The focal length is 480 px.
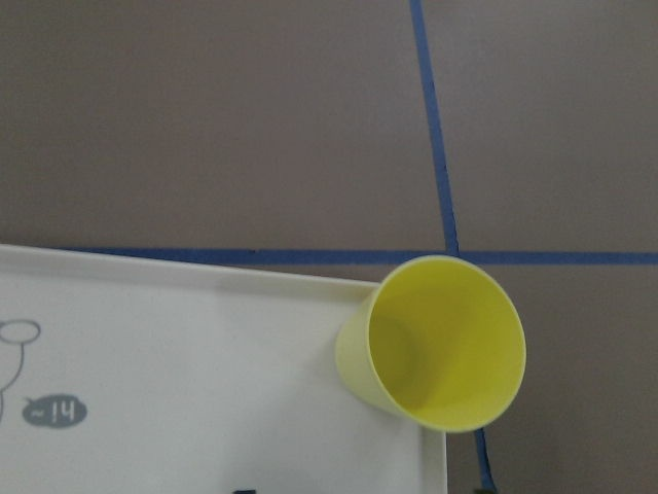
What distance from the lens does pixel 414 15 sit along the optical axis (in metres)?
0.361

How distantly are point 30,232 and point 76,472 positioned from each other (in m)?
0.124

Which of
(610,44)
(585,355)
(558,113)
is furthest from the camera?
(610,44)

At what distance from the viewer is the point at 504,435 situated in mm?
287

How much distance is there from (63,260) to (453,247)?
0.229 meters

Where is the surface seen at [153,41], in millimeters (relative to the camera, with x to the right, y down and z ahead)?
(-111, -131, 301)

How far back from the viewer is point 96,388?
0.778 feet

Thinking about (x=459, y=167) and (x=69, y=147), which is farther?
(x=459, y=167)

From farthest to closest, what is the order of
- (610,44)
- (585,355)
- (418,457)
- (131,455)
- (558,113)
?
(610,44)
(558,113)
(585,355)
(418,457)
(131,455)

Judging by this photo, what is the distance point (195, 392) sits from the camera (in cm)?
24.9

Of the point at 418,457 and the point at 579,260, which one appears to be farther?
the point at 579,260

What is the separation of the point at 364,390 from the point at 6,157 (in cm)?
22.9

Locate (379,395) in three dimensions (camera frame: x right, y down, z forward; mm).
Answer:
(23, 65, 215)

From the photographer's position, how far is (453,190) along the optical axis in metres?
0.326

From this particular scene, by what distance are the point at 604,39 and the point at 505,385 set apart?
346 mm

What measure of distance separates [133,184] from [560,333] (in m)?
0.284

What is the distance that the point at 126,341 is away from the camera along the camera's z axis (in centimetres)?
24.7

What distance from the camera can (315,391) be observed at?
26.4 cm

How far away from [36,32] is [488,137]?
301 mm

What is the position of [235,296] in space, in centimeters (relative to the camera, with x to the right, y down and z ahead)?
(-5.2, 2.6, 26.7)

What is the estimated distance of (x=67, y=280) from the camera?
0.248 m

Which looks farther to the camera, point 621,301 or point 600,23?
point 600,23

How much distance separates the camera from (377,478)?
25.9 cm
